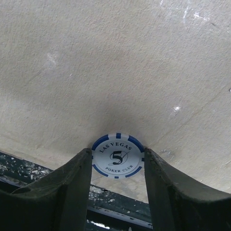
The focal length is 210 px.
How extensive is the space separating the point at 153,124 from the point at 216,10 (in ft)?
0.244

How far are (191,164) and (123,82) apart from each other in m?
0.083

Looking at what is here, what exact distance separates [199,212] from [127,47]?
93 millimetres

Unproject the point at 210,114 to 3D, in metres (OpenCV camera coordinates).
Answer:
(0.062, -0.001, 0.135)

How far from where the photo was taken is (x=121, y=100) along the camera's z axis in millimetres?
132

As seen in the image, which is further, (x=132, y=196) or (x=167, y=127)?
(x=132, y=196)

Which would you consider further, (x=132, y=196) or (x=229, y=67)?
(x=132, y=196)

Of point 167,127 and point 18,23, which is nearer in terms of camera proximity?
point 18,23

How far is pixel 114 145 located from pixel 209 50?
0.278 feet

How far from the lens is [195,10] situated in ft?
0.350

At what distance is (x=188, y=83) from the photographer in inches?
4.93

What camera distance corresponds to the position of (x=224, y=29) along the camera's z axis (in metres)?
0.110

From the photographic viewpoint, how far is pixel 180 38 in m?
0.114

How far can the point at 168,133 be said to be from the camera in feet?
0.468

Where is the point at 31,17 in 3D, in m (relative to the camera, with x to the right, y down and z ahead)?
(-0.044, -0.052, 0.111)

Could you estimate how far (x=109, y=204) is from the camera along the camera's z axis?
18.1cm

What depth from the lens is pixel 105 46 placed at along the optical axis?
0.117m
